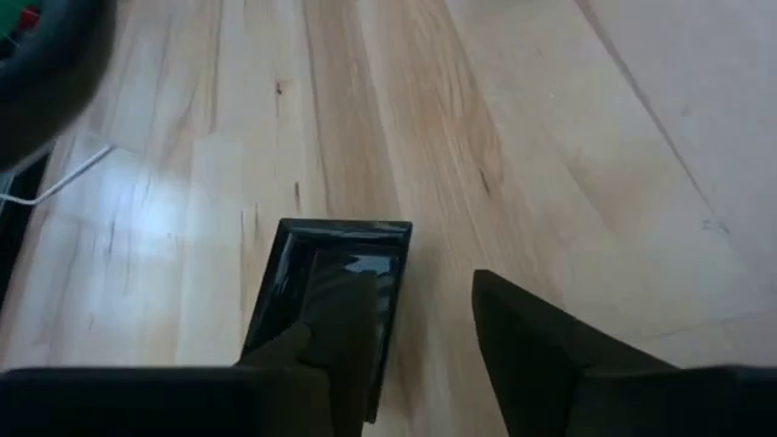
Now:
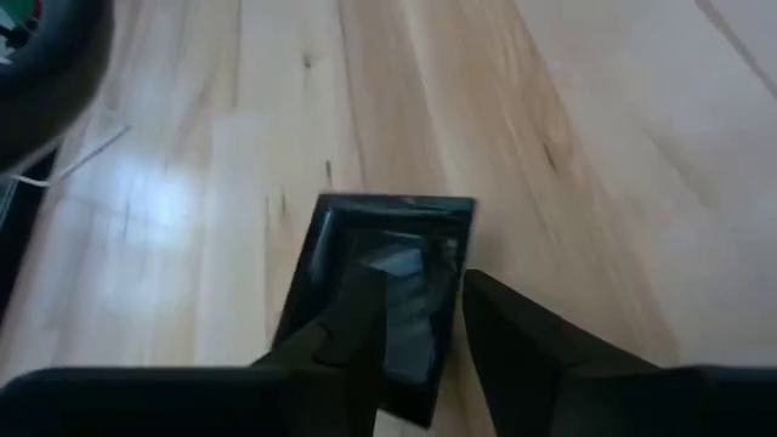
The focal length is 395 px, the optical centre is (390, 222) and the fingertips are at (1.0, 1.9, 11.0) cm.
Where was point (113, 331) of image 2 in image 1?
[99, 341]
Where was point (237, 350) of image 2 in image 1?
[215, 354]
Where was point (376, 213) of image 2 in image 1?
[330, 235]
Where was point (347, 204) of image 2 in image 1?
[305, 227]
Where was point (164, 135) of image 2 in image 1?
[148, 155]
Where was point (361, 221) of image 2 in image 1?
[317, 242]
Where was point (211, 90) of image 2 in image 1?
[191, 114]
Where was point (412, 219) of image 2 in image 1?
[360, 239]
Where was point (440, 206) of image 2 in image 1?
[383, 229]
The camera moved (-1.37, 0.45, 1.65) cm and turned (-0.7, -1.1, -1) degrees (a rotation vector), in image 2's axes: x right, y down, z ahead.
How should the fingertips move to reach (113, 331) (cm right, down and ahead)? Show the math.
In image 1: (99, 341)
Lens distortion: small
Without the rotation = (99, 341) rotated by (0.7, 1.1, 1) degrees = (110, 329)
Parallax in x = 110 − 113 = -3 px, too small to triangulate
Estimated depth ≈ 21.6 cm
Right of the camera ≈ -15.4 cm
Down from the camera ≈ 6.1 cm
From the fingertips = (right, down, depth) − fingertips = (-15.4, 6.1, 21.6) − (1.0, 1.9, 11.0) = (-16.4, 4.2, 10.6) cm
Between the fingers? no
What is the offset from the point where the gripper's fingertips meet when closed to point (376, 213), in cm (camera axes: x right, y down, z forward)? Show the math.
In image 1: (330, 235)
Lens distortion: small
Without the rotation = (330, 235) rotated by (0.7, 1.1, 1) degrees = (338, 229)
Parallax in x = 338 − 376 = -38 px
Pixels from centre = 338 − 390 = -52 px
Depth = (focal length × move right − pixels from centre × move ahead) ÷ parallax = (395 × (-1.37) − (-52) × 1.65) ÷ (-38) = (-541.15 − (-85.8)) ÷ (-38) = -455.35 ÷ (-38) = 12.0 cm
Right of the camera = (x − centre x) × depth ÷ focal length = (376 − 390) × 12.0 ÷ 395 = -0.4 cm
Down from the camera = (y − centre y) × depth ÷ focal length = (213 − 222) × 12.0 ÷ 395 = -0.3 cm
From the fingertips = (right, down, depth) − fingertips = (-0.4, -0.3, 12.0) − (1.0, 1.9, 11.0) = (-1.4, -2.2, 1.0) cm
Between the fingers? no
